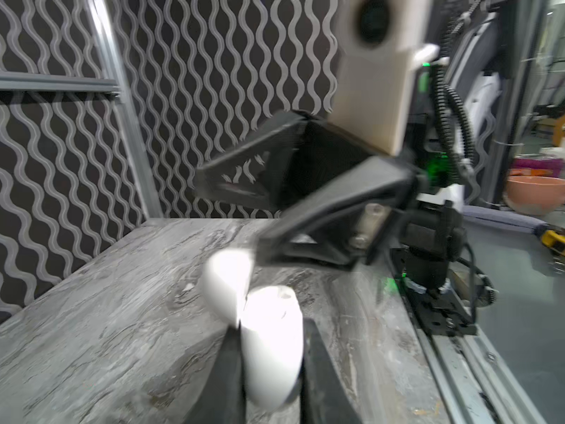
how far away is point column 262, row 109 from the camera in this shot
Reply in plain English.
Point column 262, row 109 lies at roughly 0.65 m from the camera.
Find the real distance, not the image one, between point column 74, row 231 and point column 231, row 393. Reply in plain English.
The Euclidean distance from point column 74, row 231 to point column 231, row 393 measures 0.74 m.
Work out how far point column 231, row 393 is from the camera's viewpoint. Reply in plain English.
The depth at point column 231, row 393 is 0.07 m.
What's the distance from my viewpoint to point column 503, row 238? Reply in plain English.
The depth of point column 503, row 238 is 0.54 m.
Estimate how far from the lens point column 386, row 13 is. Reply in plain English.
Along the camera's viewing axis, point column 386, row 13 is 0.10 m out.
